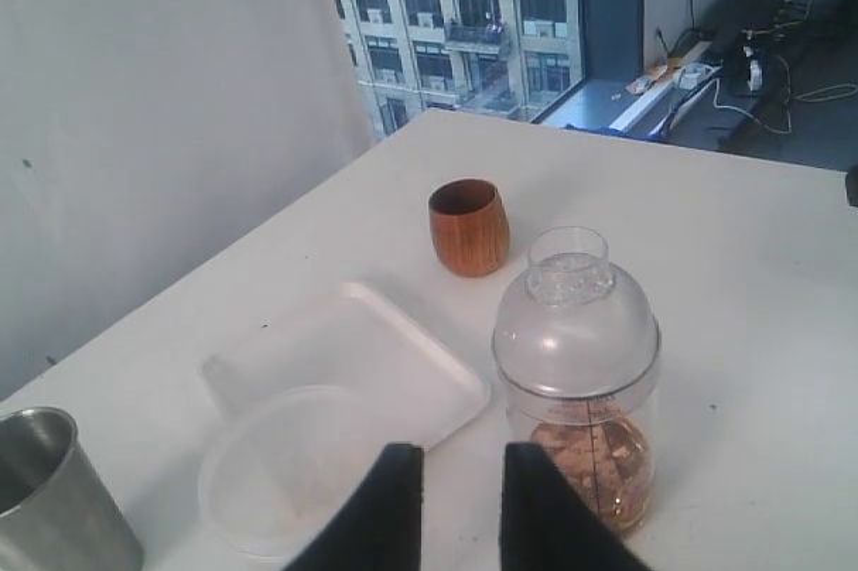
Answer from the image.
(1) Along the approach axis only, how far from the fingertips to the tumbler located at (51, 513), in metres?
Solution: 0.236
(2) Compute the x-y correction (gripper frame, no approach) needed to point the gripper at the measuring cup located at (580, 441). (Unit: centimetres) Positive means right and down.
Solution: [6.5, 12.3]
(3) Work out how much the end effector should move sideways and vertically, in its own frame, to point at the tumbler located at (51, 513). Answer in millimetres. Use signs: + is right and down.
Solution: [-232, 189]
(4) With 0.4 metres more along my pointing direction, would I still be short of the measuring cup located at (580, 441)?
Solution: no
